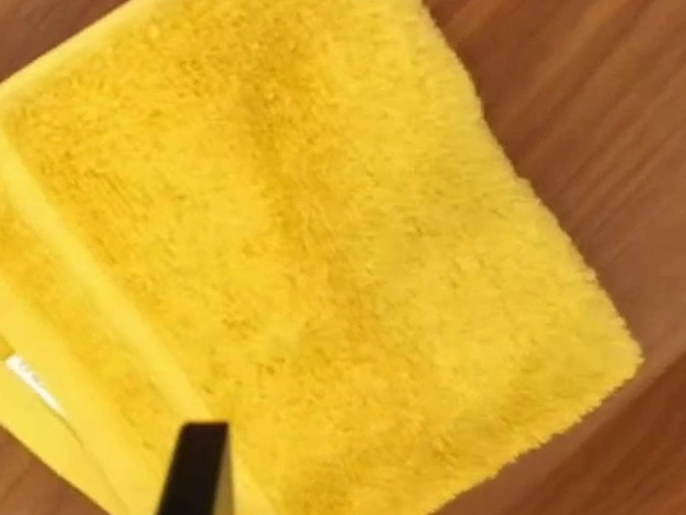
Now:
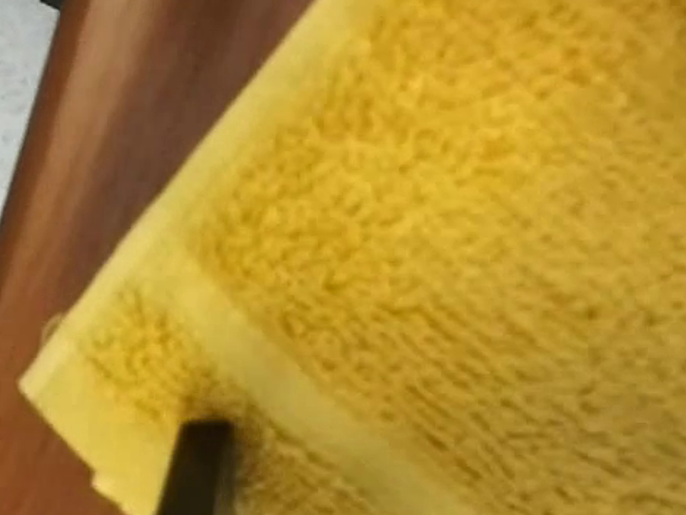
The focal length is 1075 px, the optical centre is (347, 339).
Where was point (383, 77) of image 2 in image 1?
[168, 37]
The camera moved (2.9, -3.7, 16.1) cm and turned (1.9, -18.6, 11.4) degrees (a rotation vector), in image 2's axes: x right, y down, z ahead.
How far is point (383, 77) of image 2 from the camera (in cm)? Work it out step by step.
In image 1: (168, 37)
Lens distortion: small
Corrected for the turn = (168, 37) rotated by (-1.9, 18.6, -11.4) degrees = (466, 84)
Disparity in x = 466 - 383 = 83 px
Pixels from centre = 466 - 347 = 119 px
Depth = (focal length * move right - pixels from centre * move ahead) / disparity = (1075 * 2.9 - 119 * 16.1) / 83 = (3117.5 - 1915.9) / 83 = 1201.6 / 83 = 14.5 cm
